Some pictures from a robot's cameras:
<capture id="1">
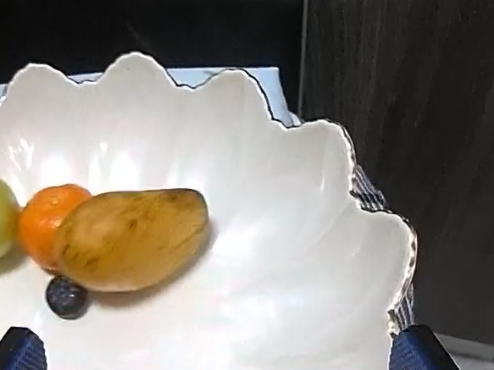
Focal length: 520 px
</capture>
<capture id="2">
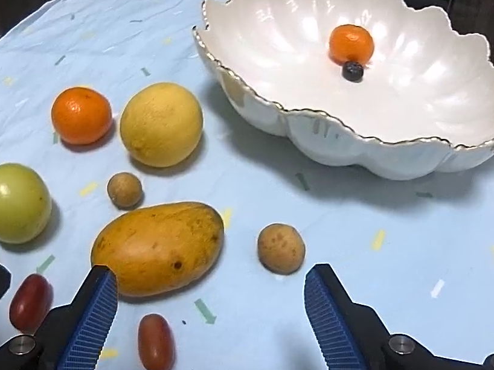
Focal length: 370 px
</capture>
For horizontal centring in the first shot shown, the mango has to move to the right.
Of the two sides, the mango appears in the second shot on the left.
